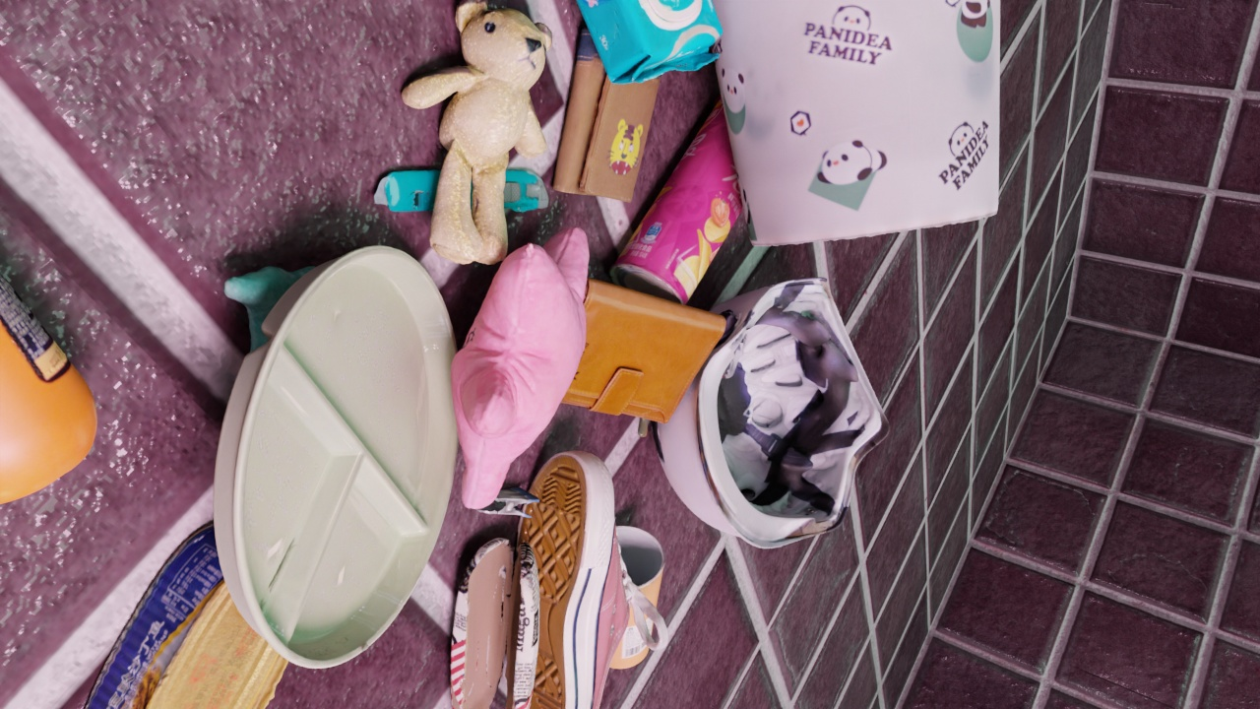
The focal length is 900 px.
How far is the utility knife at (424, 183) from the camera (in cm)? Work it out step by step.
Edges: (374, 191), (547, 191)
Physical size parallel to the image plane ≈ 11.0 cm
Apparent size = 547 - 374 = 173 px
Depth = focal length * physical size / apparent size = 900 * 11.0 / 173 = 57.2 cm
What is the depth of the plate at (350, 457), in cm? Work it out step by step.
Edges: (337, 257), (334, 667)
Physical size parallel to the image plane ≈ 22.7 cm
Apparent size = sqrt((337 - 334)^2 + (667 - 257)^2) = 410 px
Depth = focal length * physical size / apparent size = 900 * 22.7 / 410 = 49.8 cm
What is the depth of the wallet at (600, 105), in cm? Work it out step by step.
Edges: (587, 30), (558, 191)
Physical size parallel to the image plane ≈ 12.0 cm
Apparent size = sqrt((587 - 558)^2 + (191 - 30)^2) = 164 px
Depth = focal length * physical size / apparent size = 900 * 12.0 / 164 = 65.9 cm
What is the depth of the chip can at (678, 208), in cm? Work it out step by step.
Edges: (722, 107), (612, 281)
Physical size parallel to the image plane ≈ 17.4 cm
Apparent size = sqrt((722 - 612)^2 + (281 - 107)^2) = 206 px
Depth = focal length * physical size / apparent size = 900 * 17.4 / 206 = 76.0 cm
